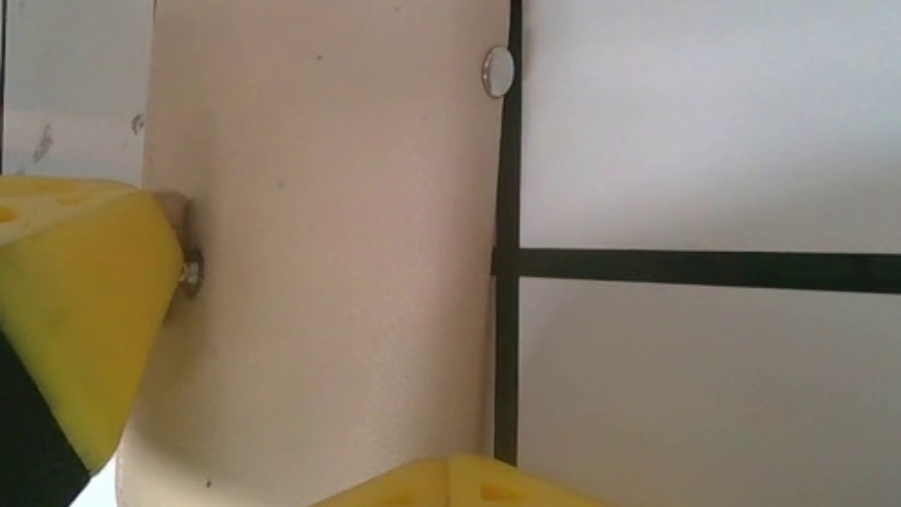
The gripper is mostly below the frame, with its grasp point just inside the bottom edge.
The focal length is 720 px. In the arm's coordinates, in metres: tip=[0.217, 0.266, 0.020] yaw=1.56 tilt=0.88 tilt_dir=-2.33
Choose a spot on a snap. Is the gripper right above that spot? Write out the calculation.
Snap: at (497, 70)
Where the gripper would land: (502, 479)
Gap right in the image ≈ 0.007 m
Gap up in the image ≈ 0.055 m
Image right, in the arm's axes = (cos(yaw), sin(yaw)) = (cos(1.56), sin(1.56)) = (0.011, 1.000)
Image up, in the arm's axes = (-sin(yaw), cos(yaw)) = (-1.000, 0.011)
Move = gap right × image right + gap up × image up = 0.007 × (0.011, 1.000) + 0.055 × (-1.000, 0.011) = (-0.055, 0.008) m
Goal = tip + move = (0.217, 0.266) + (-0.055, 0.008) = (0.162, 0.274) m
Distance to move = √((-0.055)² + 0.008²) = 0.056 m
Lined up (within 0.02 m)? 0.056 ≥ 0.02, so no
